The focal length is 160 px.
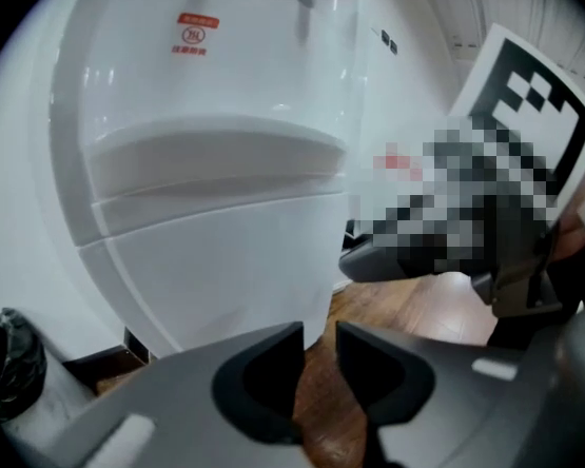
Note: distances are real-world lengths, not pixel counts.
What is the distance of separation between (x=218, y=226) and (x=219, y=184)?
1.28 inches

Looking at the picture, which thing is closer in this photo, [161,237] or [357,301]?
[161,237]

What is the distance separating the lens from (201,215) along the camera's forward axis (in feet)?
0.35

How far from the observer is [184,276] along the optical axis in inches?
4.42

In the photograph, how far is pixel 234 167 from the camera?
9.7 centimetres

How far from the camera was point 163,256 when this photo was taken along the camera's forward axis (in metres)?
0.10

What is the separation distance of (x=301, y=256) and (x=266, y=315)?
0.09 meters

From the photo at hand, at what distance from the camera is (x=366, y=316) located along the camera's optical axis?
0.42 m

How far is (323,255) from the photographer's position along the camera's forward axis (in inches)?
8.93

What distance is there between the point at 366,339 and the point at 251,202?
12.4 centimetres

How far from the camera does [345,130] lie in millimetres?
172

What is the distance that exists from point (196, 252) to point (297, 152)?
108mm

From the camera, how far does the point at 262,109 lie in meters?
0.12

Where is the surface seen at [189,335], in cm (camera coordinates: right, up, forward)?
(-10.7, -10.0, 12.9)

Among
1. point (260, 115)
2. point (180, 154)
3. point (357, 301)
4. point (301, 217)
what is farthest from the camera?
point (357, 301)

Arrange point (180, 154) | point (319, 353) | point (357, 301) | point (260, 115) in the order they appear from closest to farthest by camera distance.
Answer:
point (180, 154)
point (260, 115)
point (319, 353)
point (357, 301)

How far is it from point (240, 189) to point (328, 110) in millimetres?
143

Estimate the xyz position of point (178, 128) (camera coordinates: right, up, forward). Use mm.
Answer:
(-58, 54, 64)

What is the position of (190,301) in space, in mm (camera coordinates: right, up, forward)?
(-91, -58, 121)

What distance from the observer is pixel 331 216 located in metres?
0.21

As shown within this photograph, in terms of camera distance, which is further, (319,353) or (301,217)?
(319,353)

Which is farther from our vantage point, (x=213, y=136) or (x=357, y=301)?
(x=357, y=301)

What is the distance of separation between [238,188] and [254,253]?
6.4 cm
